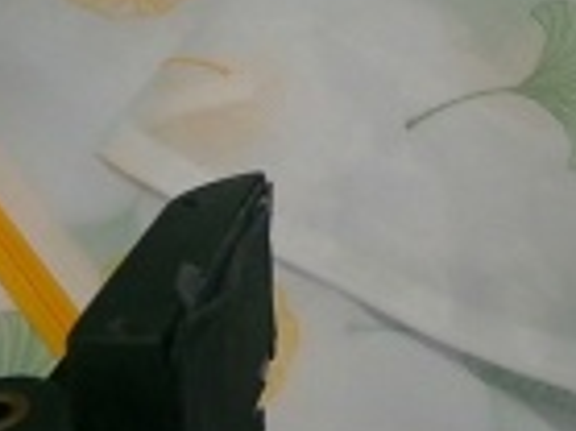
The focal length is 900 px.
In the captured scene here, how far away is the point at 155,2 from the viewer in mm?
279

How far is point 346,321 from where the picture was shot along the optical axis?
0.686 feet

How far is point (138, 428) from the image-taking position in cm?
7.2

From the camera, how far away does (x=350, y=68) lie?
24.8cm

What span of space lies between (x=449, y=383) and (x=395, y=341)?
0.052ft

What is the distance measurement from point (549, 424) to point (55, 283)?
124mm

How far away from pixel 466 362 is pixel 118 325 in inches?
5.36

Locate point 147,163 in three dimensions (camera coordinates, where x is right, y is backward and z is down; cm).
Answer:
(-3.6, -24.8, -1.4)

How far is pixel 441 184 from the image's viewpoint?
222 mm

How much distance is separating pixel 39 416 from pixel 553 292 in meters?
0.151

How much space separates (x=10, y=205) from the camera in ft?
0.822

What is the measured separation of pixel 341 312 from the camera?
21.0cm

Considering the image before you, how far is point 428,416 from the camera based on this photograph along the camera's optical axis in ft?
0.632

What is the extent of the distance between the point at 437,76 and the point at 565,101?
0.035 meters

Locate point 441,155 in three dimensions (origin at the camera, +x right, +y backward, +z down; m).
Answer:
(0.039, -0.226, -0.015)

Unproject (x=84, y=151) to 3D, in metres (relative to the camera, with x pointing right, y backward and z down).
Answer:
(-0.053, -0.255, -0.018)

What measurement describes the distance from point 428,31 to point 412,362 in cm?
9.8

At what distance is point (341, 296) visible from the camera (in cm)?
21.3
